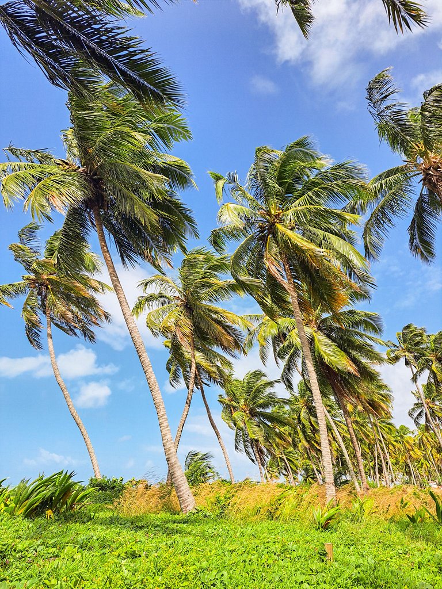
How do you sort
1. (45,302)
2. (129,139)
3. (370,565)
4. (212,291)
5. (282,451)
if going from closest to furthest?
1. (370,565)
2. (129,139)
3. (212,291)
4. (45,302)
5. (282,451)

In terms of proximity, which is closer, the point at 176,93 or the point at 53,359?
the point at 176,93

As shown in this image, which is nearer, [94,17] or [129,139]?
[94,17]

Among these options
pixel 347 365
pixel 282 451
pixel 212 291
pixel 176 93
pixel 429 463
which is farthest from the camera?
pixel 429 463

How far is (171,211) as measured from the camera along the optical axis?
13562mm

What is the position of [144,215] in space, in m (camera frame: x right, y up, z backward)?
(-2.18, 2.24, -10.25)

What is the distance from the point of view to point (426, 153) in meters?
11.4

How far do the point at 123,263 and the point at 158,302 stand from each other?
208 inches

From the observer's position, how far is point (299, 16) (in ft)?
20.6

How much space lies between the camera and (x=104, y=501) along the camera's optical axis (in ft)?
45.0

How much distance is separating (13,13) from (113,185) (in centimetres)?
527

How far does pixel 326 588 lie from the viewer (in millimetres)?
4387

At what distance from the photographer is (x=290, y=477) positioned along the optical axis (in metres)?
37.0

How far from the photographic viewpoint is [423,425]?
46031mm

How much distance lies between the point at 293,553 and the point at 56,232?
506 inches

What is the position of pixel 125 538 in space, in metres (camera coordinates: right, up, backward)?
(-1.51, -3.85, -5.70)

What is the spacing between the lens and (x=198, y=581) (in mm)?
4207

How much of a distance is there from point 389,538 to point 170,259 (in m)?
10.3

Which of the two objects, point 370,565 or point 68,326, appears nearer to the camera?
point 370,565

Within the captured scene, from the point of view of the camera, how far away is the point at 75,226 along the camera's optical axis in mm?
12734

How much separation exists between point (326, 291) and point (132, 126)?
8.37m

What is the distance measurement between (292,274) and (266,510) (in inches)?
321

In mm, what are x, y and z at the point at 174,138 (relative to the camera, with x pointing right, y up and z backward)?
(-1495, 5042, -11664)
